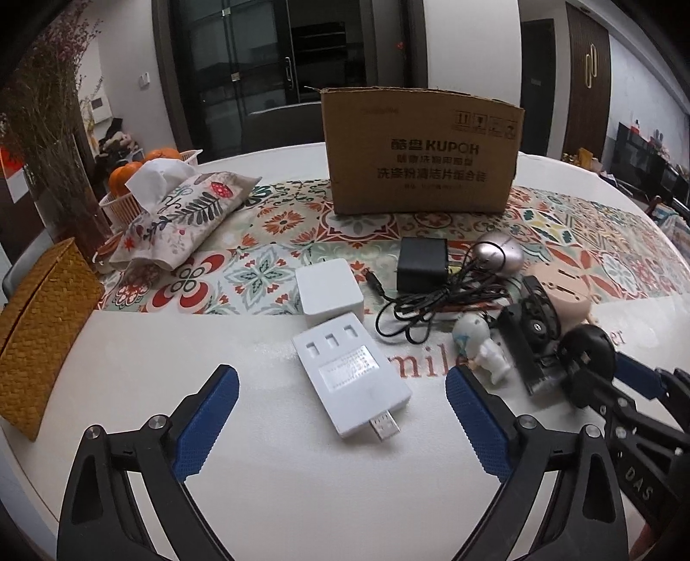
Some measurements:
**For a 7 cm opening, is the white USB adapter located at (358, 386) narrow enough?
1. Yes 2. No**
1

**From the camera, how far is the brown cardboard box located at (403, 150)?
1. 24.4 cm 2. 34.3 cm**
1

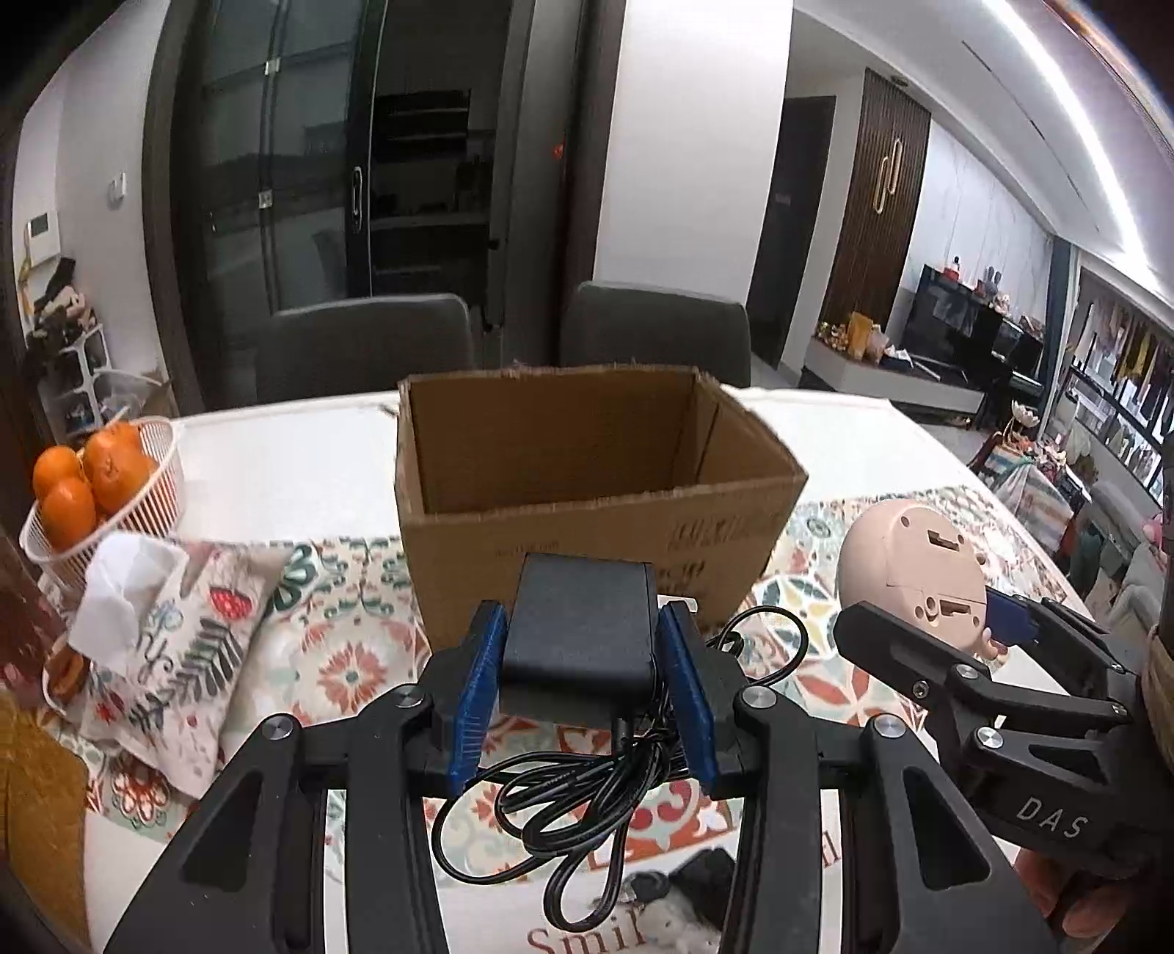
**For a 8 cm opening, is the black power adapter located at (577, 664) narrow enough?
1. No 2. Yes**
2

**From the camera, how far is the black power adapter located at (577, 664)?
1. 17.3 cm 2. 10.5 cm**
2

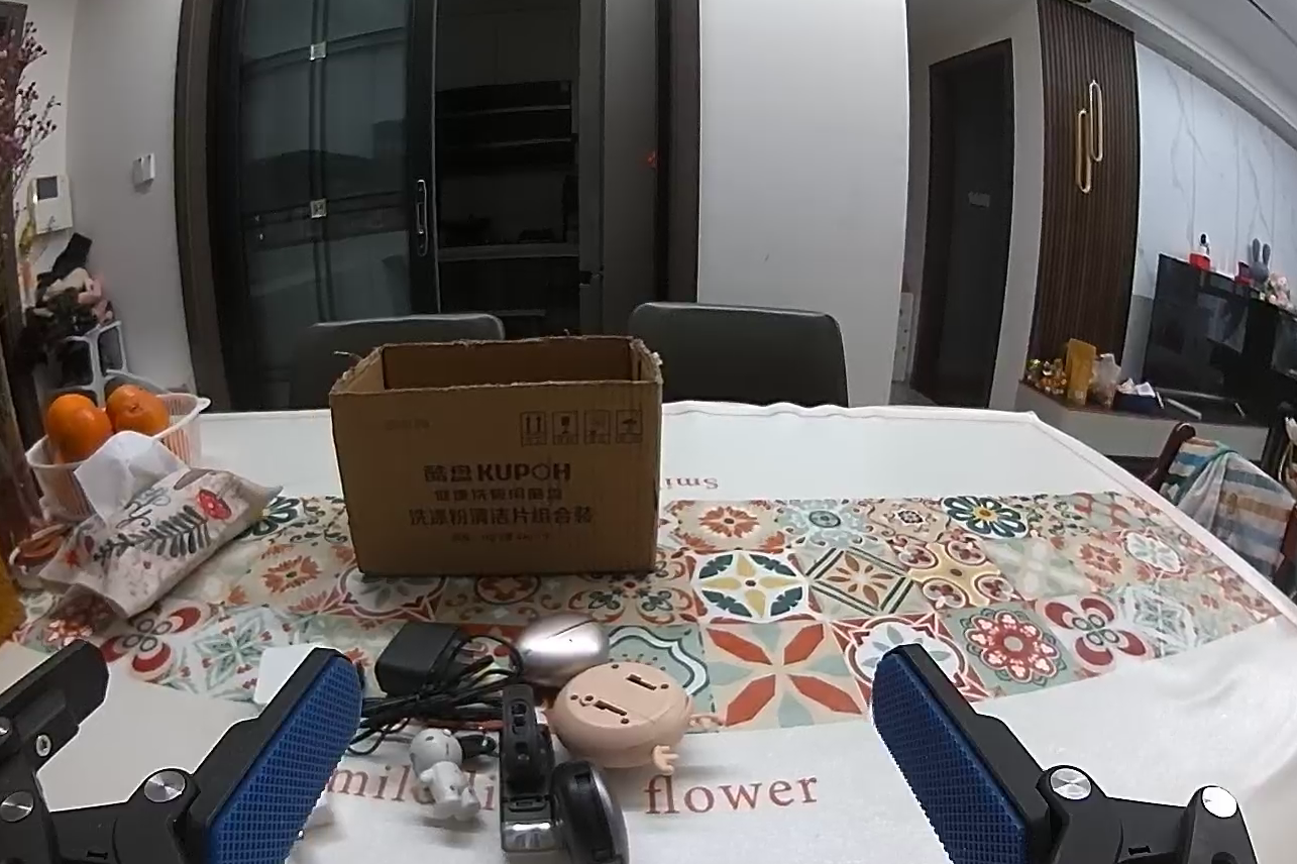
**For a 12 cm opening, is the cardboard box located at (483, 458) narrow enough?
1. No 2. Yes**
1

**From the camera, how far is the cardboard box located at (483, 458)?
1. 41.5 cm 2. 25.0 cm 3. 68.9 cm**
1

